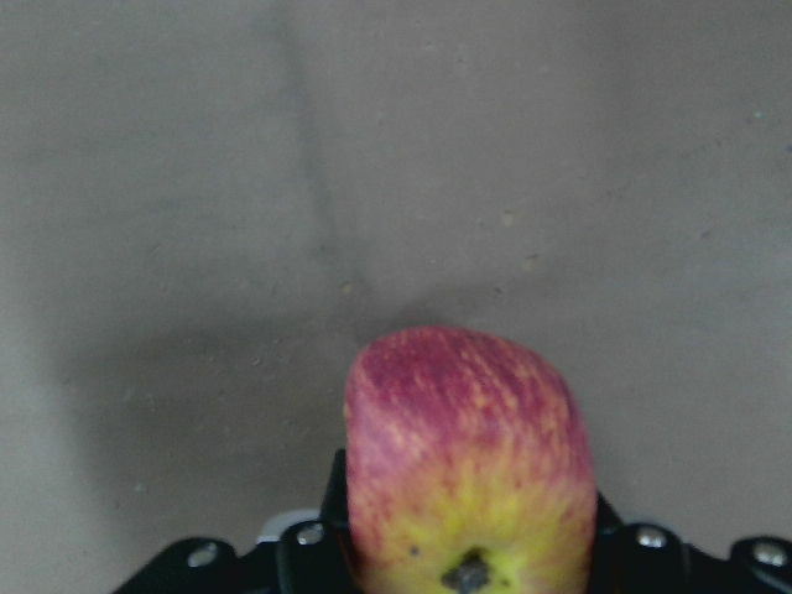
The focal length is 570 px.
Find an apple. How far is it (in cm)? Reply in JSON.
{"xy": [472, 485], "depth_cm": 10.6}
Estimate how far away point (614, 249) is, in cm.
16.2
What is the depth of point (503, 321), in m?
0.17
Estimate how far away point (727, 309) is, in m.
0.17
